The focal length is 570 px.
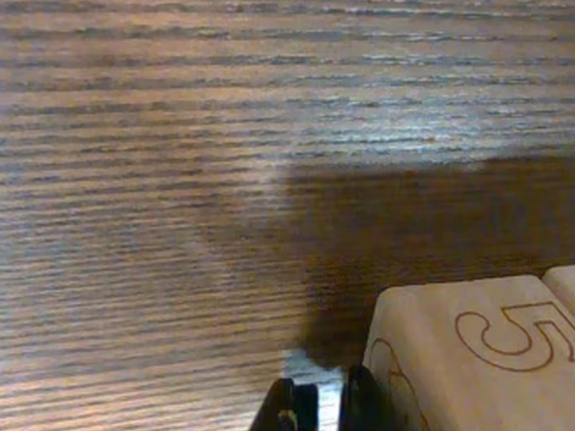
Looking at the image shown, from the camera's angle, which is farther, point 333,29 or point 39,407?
point 39,407

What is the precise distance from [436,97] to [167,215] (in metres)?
0.039

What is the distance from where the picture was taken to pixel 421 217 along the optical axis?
85 mm

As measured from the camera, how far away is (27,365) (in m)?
0.085

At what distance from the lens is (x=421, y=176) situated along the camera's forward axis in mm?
81

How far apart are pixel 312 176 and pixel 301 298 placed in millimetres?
22

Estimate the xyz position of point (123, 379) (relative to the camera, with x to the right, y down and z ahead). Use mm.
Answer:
(-26, 26, 91)

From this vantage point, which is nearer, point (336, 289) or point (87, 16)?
point (87, 16)

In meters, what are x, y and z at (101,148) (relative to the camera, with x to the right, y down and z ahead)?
(-0.022, -0.008, 0.069)

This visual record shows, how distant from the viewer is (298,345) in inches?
3.73

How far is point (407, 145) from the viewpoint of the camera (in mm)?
78

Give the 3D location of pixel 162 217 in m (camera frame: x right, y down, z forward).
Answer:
(-0.016, 0.000, 0.076)

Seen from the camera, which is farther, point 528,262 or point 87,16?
point 528,262

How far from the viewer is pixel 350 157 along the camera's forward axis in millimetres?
77

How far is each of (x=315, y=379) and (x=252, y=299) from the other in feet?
0.075

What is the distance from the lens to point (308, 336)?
0.094 metres

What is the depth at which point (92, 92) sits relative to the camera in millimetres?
66

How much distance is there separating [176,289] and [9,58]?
0.038 meters

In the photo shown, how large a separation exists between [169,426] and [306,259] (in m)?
0.040

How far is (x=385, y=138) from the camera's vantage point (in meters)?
0.077
